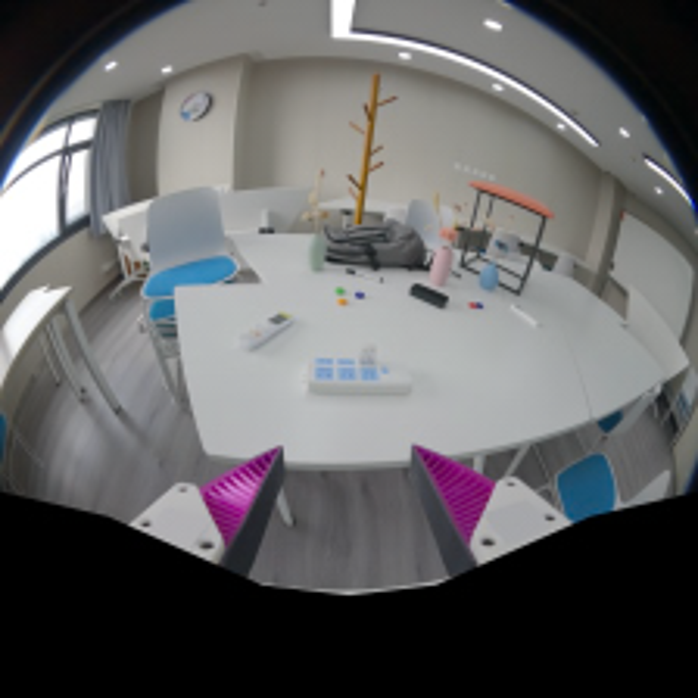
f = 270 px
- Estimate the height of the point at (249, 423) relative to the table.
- Approx. 0.0 cm
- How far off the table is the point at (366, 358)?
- Approx. 4.5 cm
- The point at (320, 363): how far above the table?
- Approx. 3.3 cm
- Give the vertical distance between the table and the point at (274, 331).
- Approx. 1.9 cm
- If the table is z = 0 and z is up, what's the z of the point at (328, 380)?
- Approx. 3.3 cm
